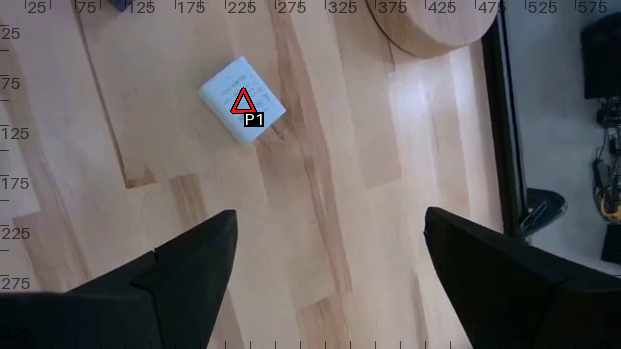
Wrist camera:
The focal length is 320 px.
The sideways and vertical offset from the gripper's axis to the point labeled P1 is 5.3 cm to the left and 2.8 cm up.
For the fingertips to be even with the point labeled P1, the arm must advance 11.1 cm.
